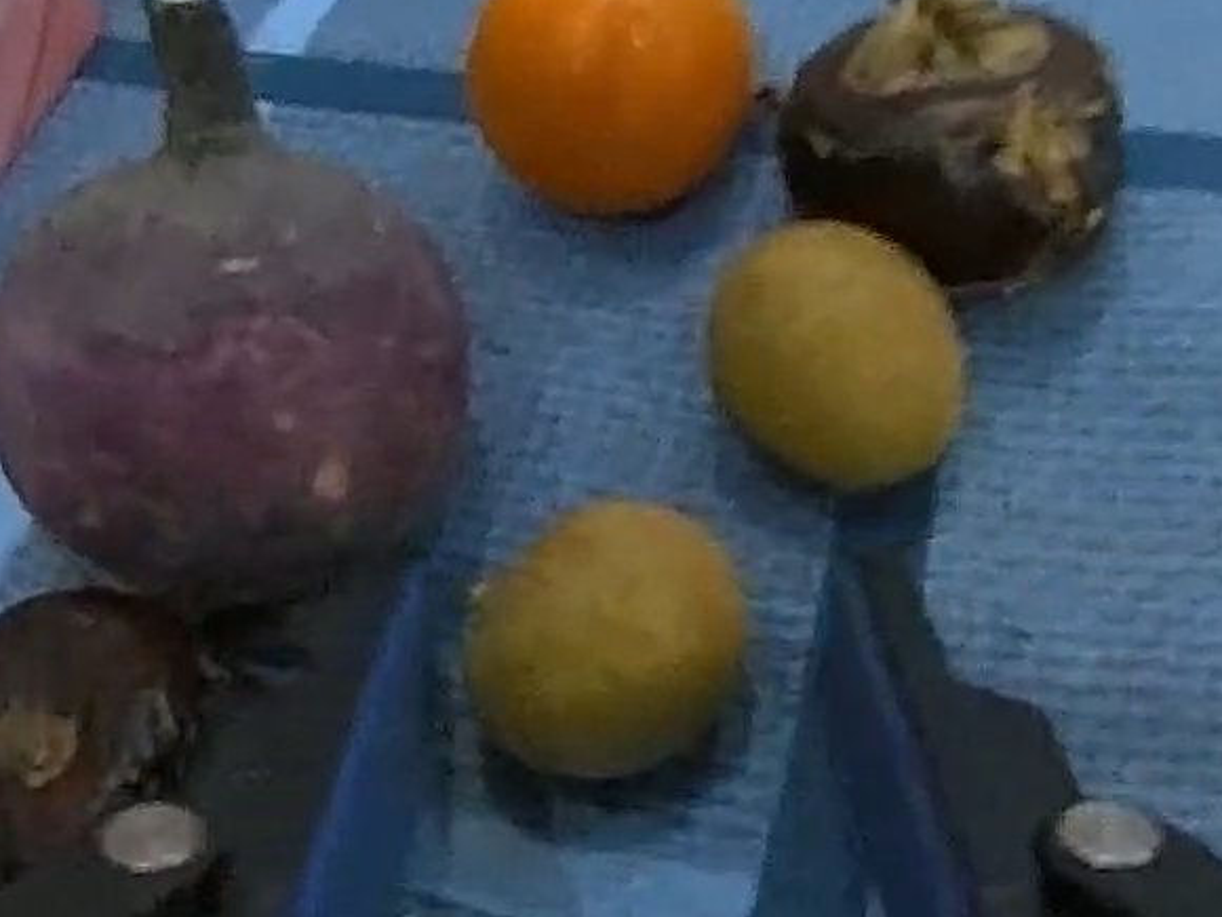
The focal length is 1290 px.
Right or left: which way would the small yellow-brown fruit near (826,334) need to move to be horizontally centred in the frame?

left

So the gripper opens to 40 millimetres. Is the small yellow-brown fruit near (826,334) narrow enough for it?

yes

